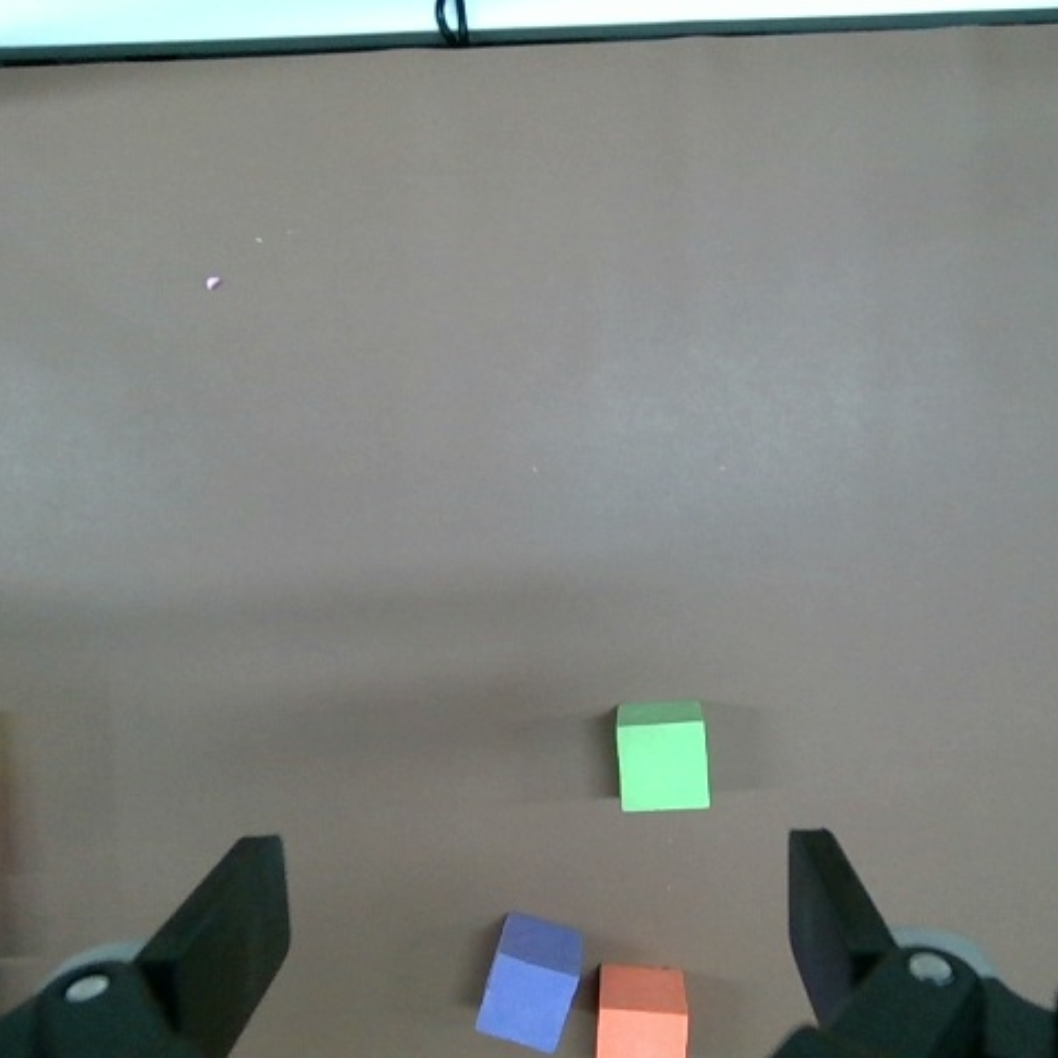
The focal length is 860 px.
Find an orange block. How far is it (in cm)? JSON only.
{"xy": [642, 1023], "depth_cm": 58.9}
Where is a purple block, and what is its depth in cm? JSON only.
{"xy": [534, 979], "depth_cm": 58.4}
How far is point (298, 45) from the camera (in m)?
0.613
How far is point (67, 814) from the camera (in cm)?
64.0
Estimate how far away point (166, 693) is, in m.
0.635
